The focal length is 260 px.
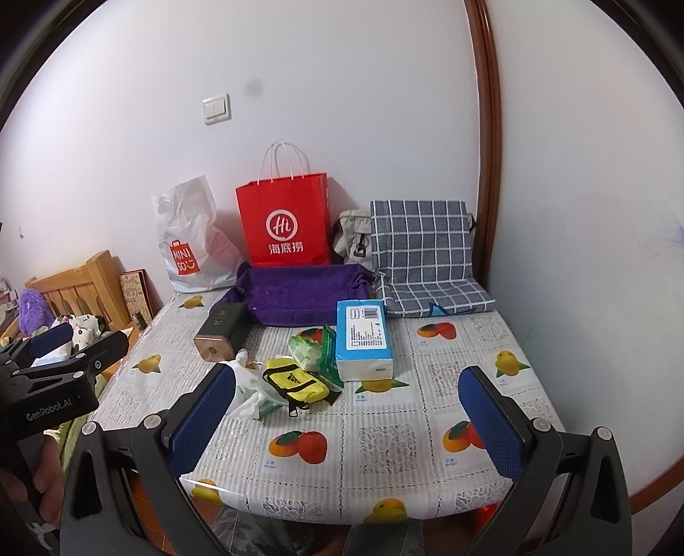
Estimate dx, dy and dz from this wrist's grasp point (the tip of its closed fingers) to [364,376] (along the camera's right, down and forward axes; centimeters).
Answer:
(2.5, 10.3, 28.6)

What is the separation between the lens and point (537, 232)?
1.701ft

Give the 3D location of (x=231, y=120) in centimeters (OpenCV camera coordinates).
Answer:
(-34.2, -50.1, 60.5)

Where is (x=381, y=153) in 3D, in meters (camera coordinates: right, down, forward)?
(0.098, -0.392, 0.677)

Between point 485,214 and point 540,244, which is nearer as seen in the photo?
point 540,244

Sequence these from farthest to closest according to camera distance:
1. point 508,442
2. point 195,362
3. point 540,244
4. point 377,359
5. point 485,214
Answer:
1. point 485,214
2. point 540,244
3. point 195,362
4. point 377,359
5. point 508,442

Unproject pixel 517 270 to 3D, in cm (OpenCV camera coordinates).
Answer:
(47.5, -5.7, 62.6)

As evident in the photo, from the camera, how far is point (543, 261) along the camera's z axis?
1.661 feet

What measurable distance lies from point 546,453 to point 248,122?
85.2 cm

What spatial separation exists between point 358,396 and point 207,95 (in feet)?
2.933

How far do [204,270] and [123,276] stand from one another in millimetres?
591

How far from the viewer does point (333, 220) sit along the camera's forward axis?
2.533 feet

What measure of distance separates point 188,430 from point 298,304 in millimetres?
558

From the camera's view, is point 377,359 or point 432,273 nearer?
point 377,359

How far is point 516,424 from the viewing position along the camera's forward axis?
6.3 cm

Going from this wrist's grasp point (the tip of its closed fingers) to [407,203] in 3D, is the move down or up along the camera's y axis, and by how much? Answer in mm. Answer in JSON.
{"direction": "up", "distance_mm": 254}

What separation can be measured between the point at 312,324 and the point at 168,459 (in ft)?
1.632

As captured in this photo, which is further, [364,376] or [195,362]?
[195,362]

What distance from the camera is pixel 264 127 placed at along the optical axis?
625mm

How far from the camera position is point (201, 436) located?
0.072 metres

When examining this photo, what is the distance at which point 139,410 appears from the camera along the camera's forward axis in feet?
1.122

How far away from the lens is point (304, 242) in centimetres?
68.9

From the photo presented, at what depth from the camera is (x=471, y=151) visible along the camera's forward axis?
66.1cm

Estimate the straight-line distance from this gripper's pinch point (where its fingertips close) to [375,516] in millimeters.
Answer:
266

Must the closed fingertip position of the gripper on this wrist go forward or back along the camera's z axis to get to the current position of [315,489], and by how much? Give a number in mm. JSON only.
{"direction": "forward", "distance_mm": 137}

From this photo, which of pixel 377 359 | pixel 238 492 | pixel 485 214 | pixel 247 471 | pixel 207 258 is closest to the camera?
pixel 238 492

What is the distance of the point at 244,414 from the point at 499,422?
0.396 metres
